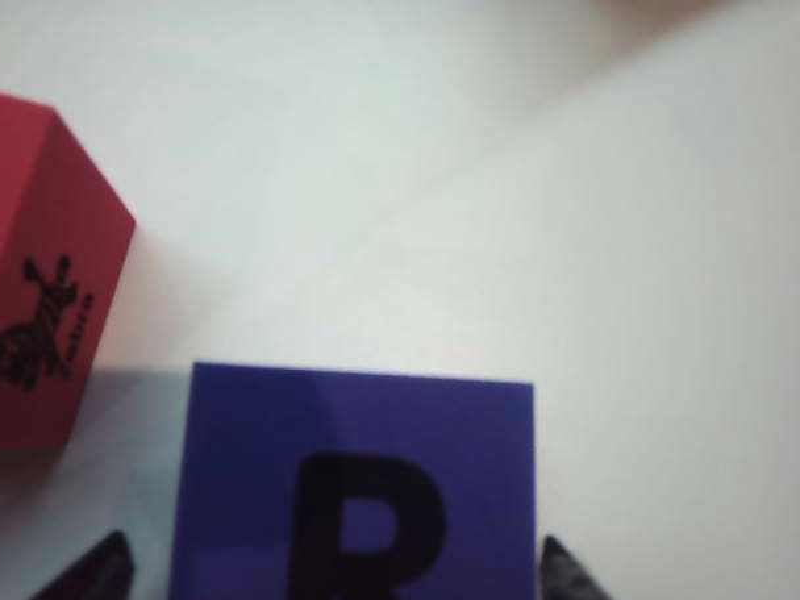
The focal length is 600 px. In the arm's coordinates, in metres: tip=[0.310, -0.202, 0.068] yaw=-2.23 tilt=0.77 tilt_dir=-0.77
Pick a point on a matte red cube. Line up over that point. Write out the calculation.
Matte red cube: at (30, 276)
Spot straight below the gripper: (331, 556)
Offset right in the picture ~ -0.048 m
Offset up in the picture ~ 0.041 m
Picture right, in the arm's axes = (cos(yaw), sin(yaw)) = (cos(-2.23), sin(-2.23)) = (-0.612, -0.790)
Picture up, in the arm's axes = (-sin(yaw), cos(yaw)) = (0.790, -0.612)
Move = offset right * picture right + offset up * picture up = -0.048 * (-0.612, -0.790) + 0.041 * (0.790, -0.612) = (0.062, 0.013) m
New position = tip + move = (0.310, -0.202) + (0.062, 0.013) = (0.372, -0.189) m
Distance to move = sqrt(0.062**2 + 0.013**2) = 0.063 m
Lined up before moving (within 0.02 m)? 0.063 >= 0.02, so no
